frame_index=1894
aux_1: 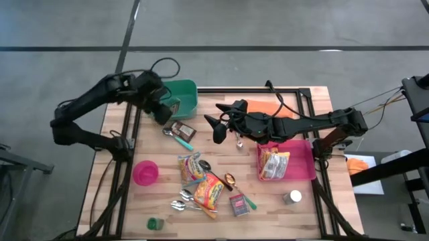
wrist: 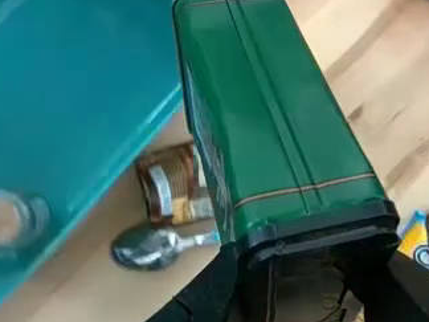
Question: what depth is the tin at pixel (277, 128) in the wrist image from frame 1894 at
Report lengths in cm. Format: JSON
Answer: {"answer_cm": 8.7}

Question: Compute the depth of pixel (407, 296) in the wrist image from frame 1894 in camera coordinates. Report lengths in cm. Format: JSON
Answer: {"answer_cm": 7.0}

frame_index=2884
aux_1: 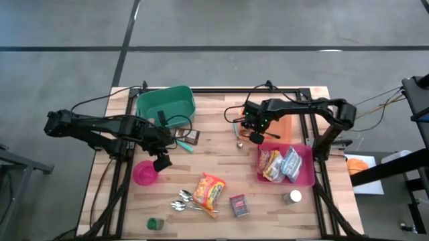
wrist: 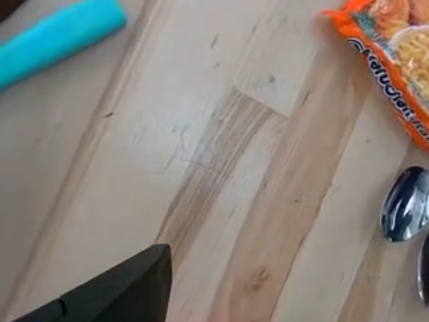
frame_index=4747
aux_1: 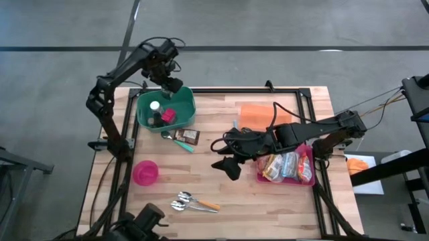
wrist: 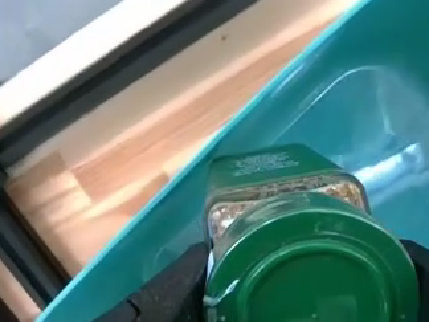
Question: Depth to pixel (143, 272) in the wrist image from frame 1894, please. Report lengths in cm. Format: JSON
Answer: {"answer_cm": 35.3}

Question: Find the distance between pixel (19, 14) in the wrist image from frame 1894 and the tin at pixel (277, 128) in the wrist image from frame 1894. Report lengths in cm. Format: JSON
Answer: {"answer_cm": 34.2}

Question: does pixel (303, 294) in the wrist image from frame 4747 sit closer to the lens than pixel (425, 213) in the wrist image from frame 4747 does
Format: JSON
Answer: {"answer": true}

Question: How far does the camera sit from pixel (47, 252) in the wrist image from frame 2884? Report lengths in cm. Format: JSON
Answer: {"answer_cm": 22.7}

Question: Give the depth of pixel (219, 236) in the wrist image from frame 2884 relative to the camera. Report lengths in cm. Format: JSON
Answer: {"answer_cm": 24.8}

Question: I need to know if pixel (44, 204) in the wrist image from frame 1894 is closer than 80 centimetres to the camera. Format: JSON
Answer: {"answer": true}

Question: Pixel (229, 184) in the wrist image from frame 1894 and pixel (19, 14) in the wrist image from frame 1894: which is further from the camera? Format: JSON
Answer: {"answer": "pixel (19, 14) in the wrist image from frame 1894"}

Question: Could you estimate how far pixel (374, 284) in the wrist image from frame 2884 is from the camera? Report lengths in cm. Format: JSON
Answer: {"answer_cm": 27.3}

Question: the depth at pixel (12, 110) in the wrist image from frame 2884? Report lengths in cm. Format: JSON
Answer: {"answer_cm": 22.3}

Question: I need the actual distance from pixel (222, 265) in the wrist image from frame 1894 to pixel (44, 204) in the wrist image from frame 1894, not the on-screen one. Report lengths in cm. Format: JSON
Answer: {"answer_cm": 27.9}

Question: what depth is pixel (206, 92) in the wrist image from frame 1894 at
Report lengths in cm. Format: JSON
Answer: {"answer_cm": 9.6}

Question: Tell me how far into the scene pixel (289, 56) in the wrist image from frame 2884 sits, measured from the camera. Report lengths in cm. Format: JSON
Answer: {"answer_cm": 25.8}

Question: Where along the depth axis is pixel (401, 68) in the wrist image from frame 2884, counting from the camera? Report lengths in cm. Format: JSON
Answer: {"answer_cm": 24.5}

